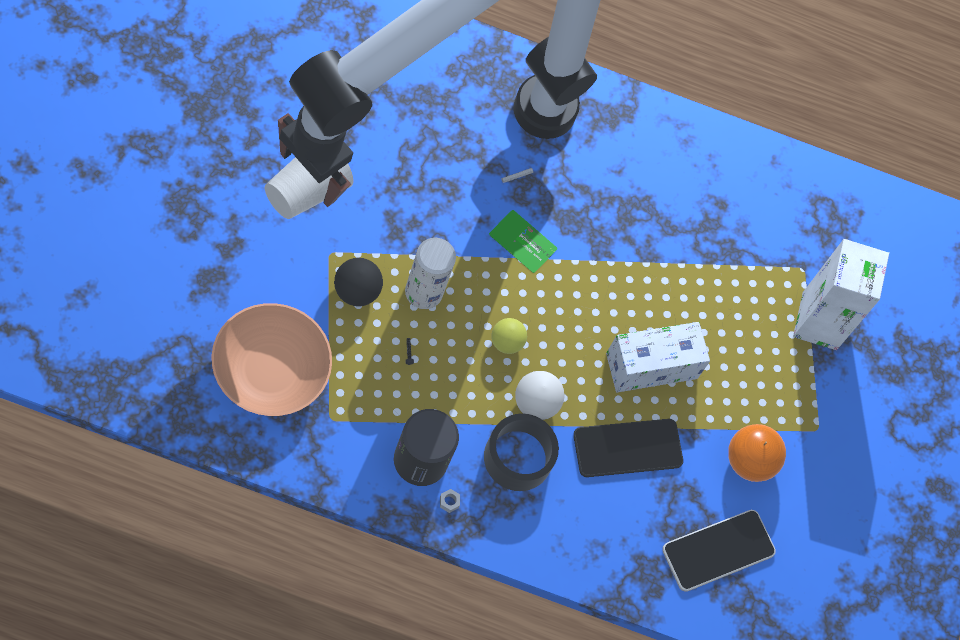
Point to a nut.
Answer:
(453,496)

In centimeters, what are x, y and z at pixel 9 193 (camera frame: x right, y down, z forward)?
(-64.4, -17.3, 299.1)

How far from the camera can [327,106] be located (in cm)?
257.4

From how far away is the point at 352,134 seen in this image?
3104 mm

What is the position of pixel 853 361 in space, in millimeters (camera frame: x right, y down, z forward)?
(529, 59, 3094)

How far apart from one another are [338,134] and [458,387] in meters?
0.47

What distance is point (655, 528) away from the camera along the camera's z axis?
9.700 ft

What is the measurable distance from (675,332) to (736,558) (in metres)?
0.32

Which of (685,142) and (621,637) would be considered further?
(621,637)

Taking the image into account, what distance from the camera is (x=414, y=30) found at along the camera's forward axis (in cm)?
257.9

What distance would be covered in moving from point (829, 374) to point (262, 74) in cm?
91.0

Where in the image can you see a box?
[841, 294]

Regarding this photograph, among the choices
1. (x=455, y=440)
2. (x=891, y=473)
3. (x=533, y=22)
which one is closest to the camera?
(x=455, y=440)

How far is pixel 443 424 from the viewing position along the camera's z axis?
2848 millimetres

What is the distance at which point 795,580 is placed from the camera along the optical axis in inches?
116.53

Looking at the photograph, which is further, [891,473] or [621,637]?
[621,637]

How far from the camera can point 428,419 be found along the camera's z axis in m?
2.85

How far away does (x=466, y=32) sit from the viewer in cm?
319.3

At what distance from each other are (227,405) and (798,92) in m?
1.69
